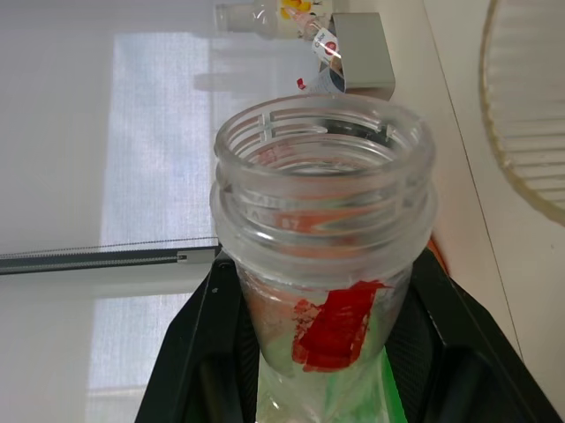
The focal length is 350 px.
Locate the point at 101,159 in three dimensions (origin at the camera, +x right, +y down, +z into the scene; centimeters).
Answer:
(-40.0, -11.2, 76.4)

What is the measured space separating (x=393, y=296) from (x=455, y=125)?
23.6cm

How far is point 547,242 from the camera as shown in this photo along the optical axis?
0.178 meters

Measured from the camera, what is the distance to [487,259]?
0.232m

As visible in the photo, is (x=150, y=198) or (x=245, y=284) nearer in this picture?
(x=245, y=284)

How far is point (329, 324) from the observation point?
6.1 cm

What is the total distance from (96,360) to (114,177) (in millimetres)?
383

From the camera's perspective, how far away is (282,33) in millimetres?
505

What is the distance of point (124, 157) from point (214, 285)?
0.792 meters

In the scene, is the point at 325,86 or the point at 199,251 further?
the point at 199,251

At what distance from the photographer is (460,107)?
0.819ft

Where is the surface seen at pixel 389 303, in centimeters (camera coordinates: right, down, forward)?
(2.0, 1.7, 6.4)

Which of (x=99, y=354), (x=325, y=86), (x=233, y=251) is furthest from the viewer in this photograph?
(x=99, y=354)

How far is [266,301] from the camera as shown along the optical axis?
0.210ft

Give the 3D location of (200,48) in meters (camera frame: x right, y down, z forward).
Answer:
(-0.190, -0.377, 0.803)

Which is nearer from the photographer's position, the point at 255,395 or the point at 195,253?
the point at 255,395

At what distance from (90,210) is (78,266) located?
0.123 meters

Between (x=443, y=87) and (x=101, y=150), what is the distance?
722mm

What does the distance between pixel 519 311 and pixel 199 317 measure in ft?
0.709

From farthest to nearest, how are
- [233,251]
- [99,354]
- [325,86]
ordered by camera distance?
[99,354] > [325,86] > [233,251]

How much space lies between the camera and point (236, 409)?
0.208ft

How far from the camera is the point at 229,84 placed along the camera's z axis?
0.805 m

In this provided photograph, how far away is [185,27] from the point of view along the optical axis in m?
0.804
